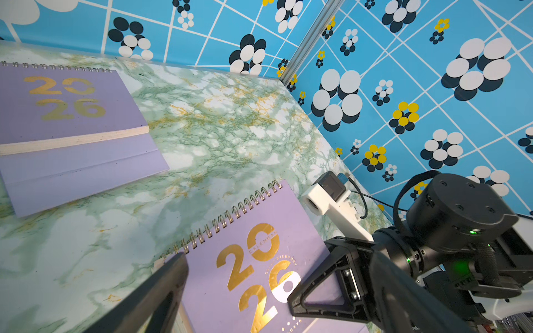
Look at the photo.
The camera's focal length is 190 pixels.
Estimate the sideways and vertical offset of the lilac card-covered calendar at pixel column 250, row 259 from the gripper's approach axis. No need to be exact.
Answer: 3 cm to the left, then 9 cm down
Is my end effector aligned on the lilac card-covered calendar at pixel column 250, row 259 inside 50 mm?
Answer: no
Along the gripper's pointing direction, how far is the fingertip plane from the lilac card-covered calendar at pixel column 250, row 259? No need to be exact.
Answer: around 7 cm
